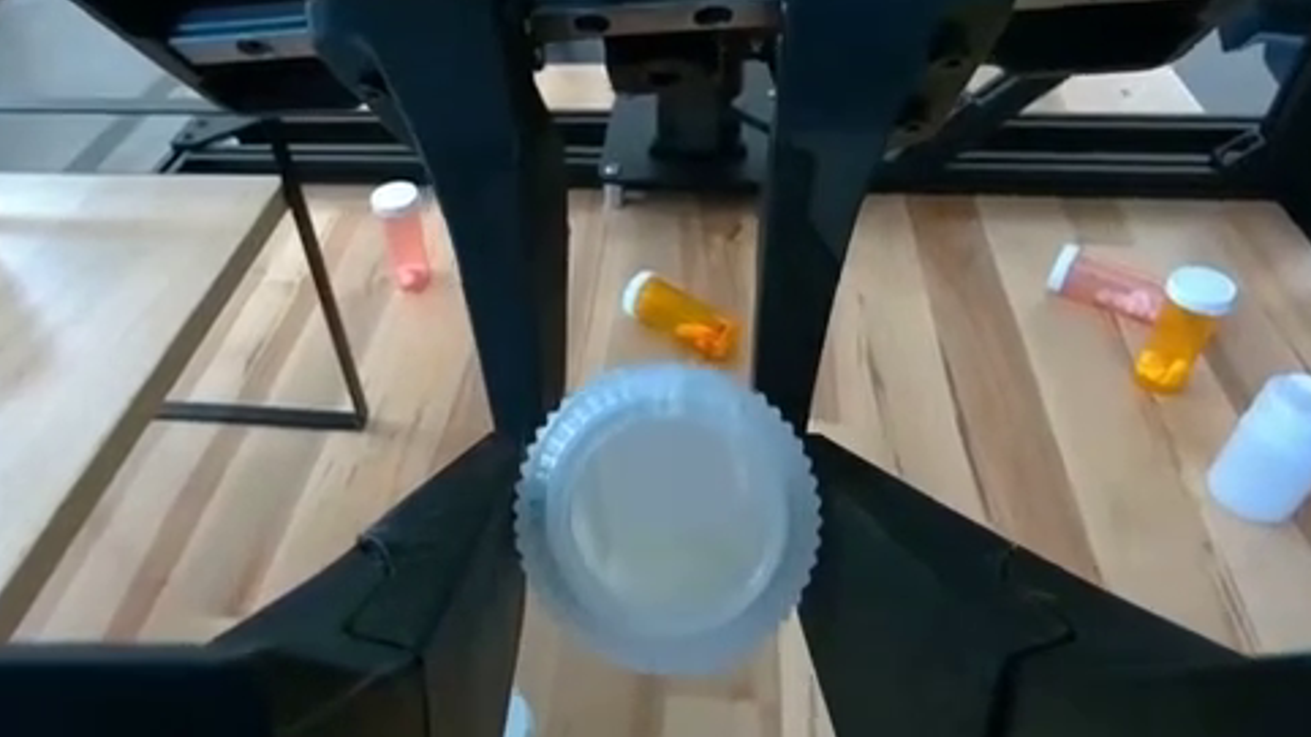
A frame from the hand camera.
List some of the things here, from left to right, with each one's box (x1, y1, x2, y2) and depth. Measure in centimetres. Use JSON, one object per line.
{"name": "black metal bracket", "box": [158, 139, 370, 432], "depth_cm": 36.4}
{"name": "pink pill bottle", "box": [370, 182, 432, 291], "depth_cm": 50.7}
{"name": "orange pill bottle", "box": [623, 272, 740, 362], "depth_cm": 48.9}

